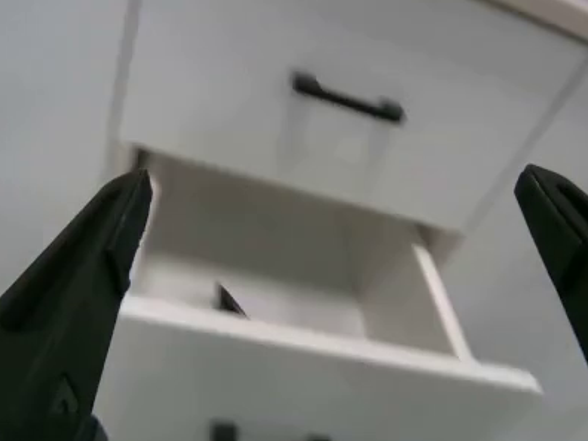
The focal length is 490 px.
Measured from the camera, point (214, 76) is 40.6 cm away.
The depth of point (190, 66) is 40.0 cm.
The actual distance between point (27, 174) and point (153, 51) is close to 16.8 cm.
